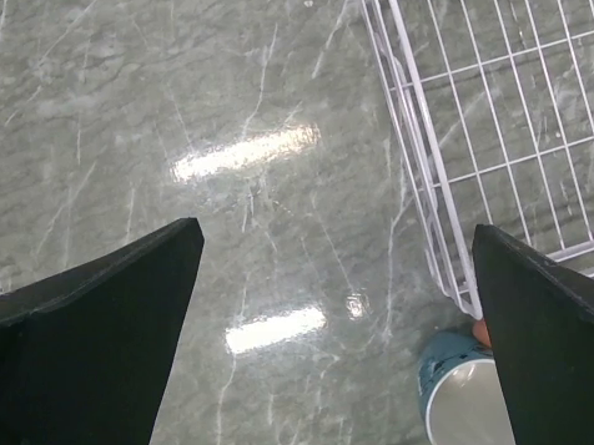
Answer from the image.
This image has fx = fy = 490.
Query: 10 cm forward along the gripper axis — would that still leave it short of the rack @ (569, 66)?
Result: Yep
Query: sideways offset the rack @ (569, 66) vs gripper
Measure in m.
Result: right 0.200
